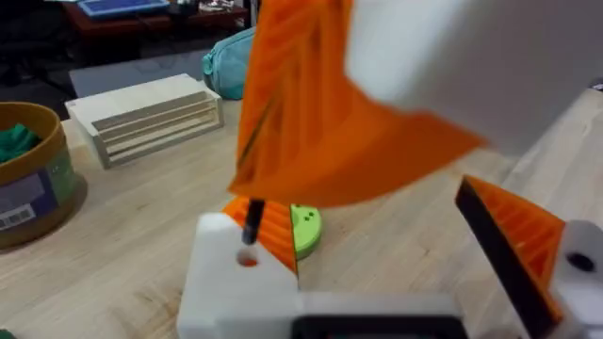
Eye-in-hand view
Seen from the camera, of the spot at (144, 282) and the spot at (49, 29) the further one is the spot at (49, 29).
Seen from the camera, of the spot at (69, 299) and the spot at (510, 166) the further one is the spot at (510, 166).
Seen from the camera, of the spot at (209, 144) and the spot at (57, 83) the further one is the spot at (57, 83).
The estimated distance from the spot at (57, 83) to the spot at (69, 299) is 2.416 m.
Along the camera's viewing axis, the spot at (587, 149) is 0.562 m out.
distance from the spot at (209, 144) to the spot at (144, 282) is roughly 0.238 m
